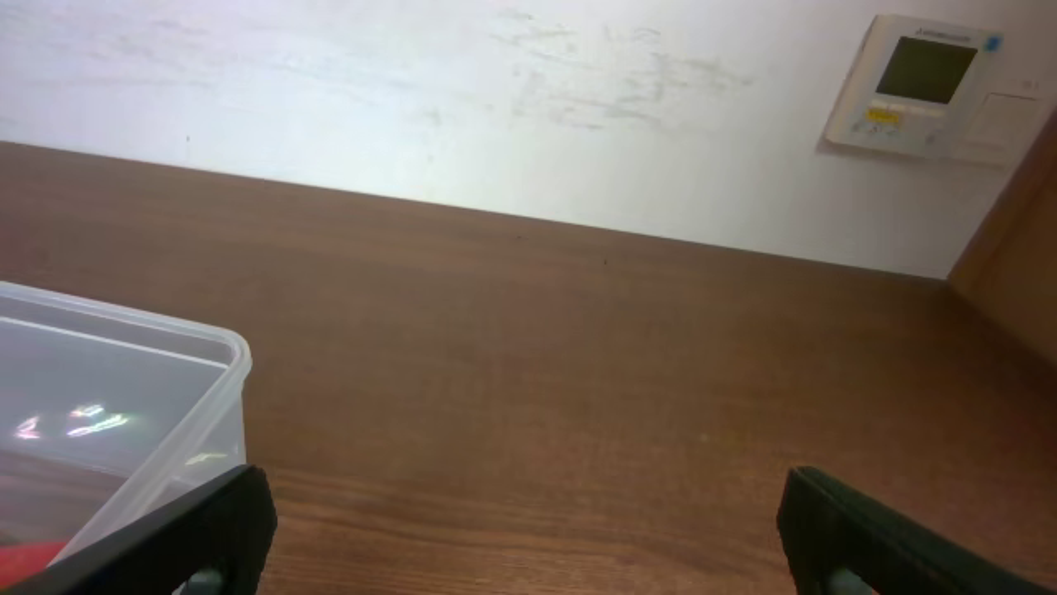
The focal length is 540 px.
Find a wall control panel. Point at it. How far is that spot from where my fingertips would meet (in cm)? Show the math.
Where the fingertips would meet: pixel (522, 492), depth ≈ 9.5 cm
Wall control panel: pixel (925, 83), depth ≈ 54.1 cm
Ahead = object depth - fingertip depth = 54.1 - 9.5 = 44.6 cm
Right of the fingertips ≈ 41.0 cm
Down from the fingertips ≈ -25.1 cm
Distance = √(ahead² + right² + down²) = √(44.6² + 41.0² + (-25.1)²) = 65.6 cm
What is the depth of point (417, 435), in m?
0.324
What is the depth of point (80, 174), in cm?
54.4
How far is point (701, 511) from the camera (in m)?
0.309
